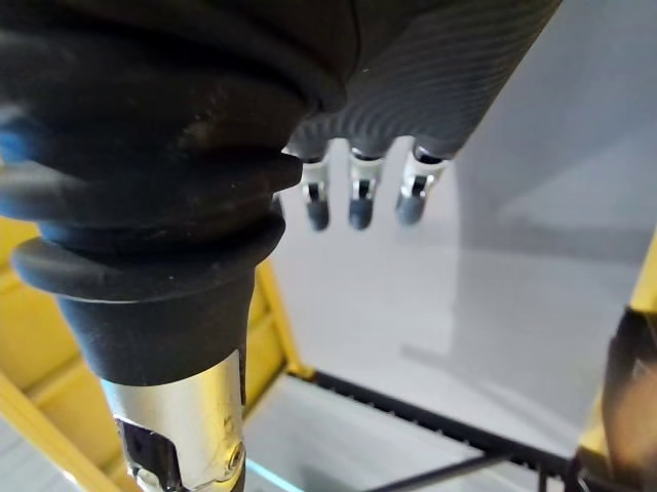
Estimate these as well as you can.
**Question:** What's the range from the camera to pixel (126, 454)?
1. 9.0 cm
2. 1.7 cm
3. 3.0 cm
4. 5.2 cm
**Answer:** 1. 9.0 cm

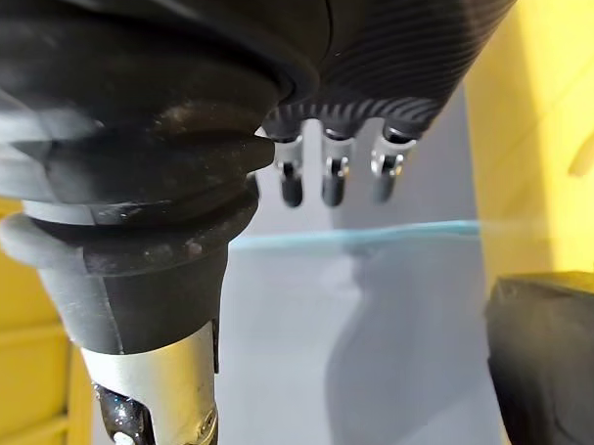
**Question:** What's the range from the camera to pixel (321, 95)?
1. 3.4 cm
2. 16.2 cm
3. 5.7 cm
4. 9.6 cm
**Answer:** 4. 9.6 cm

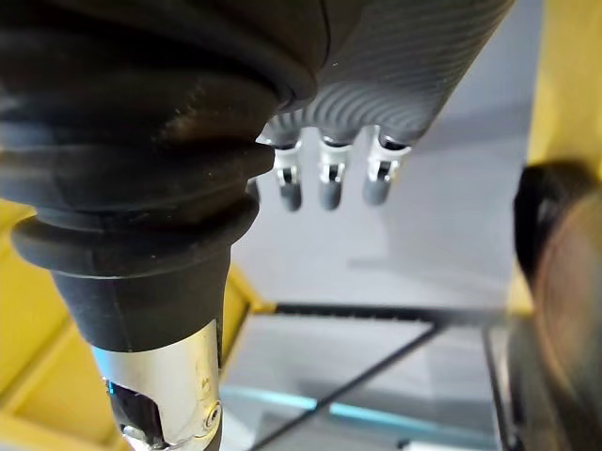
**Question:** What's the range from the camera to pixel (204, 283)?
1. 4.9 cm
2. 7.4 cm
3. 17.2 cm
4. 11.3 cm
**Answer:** 2. 7.4 cm

